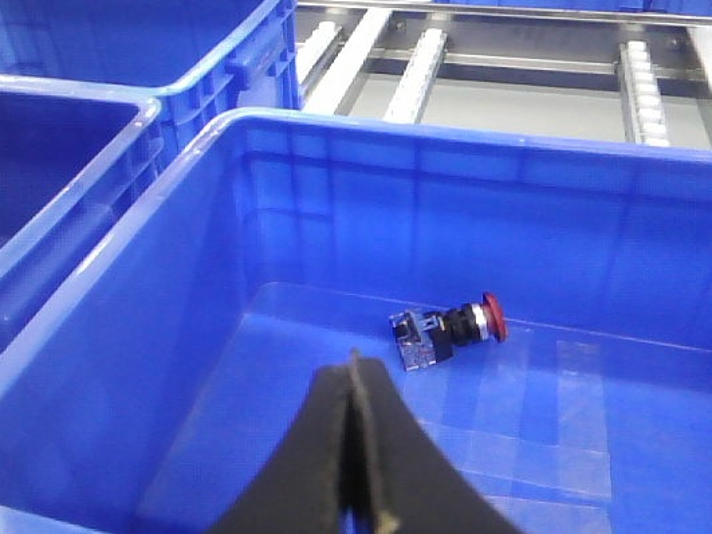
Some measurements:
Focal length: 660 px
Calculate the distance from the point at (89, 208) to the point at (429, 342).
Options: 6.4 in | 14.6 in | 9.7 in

9.7 in

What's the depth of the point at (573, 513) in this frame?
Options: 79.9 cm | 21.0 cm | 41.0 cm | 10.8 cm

41.0 cm

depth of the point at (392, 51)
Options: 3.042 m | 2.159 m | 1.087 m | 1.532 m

1.087 m

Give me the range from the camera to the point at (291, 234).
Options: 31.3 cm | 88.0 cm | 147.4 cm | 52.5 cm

52.5 cm

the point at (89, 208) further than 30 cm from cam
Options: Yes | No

Yes

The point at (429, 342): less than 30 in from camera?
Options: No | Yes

Yes

